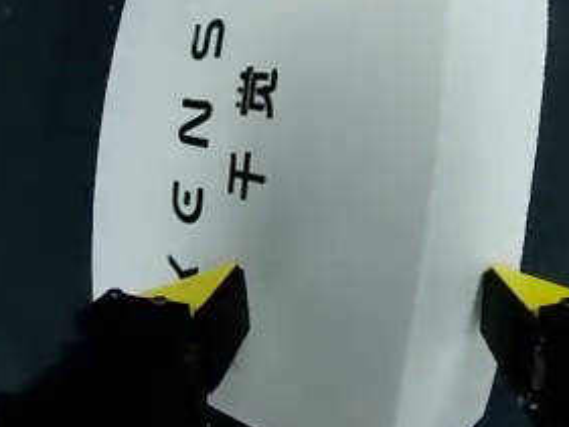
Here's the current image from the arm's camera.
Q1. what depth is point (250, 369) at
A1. 12.1 cm.

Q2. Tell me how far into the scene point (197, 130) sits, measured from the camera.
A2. 12.5 cm.

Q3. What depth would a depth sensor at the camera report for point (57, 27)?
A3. 20.6 cm.

